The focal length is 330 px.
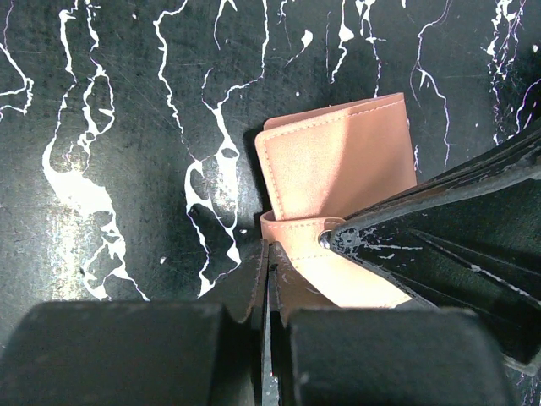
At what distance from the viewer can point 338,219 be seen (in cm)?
15.0

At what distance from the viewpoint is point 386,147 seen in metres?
0.157

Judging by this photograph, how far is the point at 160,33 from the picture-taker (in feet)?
0.441

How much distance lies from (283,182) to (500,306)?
0.090 metres

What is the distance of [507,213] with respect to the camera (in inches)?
3.78

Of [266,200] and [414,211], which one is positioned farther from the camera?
[266,200]

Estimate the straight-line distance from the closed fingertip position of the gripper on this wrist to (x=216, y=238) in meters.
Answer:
0.025

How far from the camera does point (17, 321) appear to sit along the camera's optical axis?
0.134 m

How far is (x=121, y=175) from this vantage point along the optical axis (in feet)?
0.453

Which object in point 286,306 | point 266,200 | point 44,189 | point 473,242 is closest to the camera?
point 286,306

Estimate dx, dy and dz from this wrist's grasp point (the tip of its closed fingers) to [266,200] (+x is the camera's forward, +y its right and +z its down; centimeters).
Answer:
(1.1, -0.1, -2.2)

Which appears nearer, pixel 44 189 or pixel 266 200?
pixel 44 189

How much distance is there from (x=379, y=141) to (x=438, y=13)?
8.6 centimetres

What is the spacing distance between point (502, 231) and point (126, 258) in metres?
0.142

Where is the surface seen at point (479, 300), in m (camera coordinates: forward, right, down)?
(0.109, 0.070, 0.032)

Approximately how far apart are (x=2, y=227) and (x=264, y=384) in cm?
11.6

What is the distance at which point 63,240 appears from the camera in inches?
5.30

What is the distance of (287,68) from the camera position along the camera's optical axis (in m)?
0.154

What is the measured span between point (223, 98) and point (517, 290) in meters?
0.130

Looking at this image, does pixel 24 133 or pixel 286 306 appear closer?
pixel 286 306

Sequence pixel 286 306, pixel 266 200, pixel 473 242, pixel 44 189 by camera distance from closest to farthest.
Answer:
pixel 286 306 → pixel 473 242 → pixel 44 189 → pixel 266 200

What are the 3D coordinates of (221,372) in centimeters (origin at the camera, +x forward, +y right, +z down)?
(3.9, -0.6, 2.0)

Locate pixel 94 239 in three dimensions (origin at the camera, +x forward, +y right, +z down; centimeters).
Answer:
(13.8, -7.5, 1.4)

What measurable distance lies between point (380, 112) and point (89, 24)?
0.417ft

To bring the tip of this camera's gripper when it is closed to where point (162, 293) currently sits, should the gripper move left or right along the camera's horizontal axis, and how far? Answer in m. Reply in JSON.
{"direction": "left", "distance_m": 0.048}

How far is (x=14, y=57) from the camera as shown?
0.395 ft

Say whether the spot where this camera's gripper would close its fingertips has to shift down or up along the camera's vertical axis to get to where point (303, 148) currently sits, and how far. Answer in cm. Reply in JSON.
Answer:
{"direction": "up", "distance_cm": 4.4}
